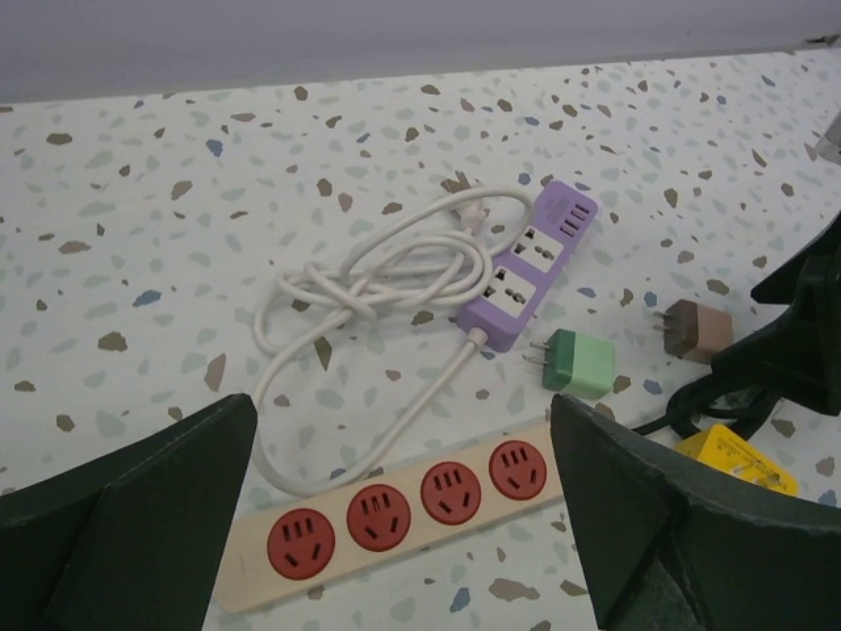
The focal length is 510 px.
(1) In the camera's view, which way would the cream power strip at column 305, row 544 need to slide to line up with the purple power strip at column 527, row 268: right or left?
A. right B. left
Solution: A
(2) If the robot exchanged the positions of the purple power strip at column 527, row 268 and the cream power strip at column 305, row 544, would the cream power strip at column 305, row 544 appear on the left or right of the purple power strip at column 527, row 268?
A. left B. right
Solution: B
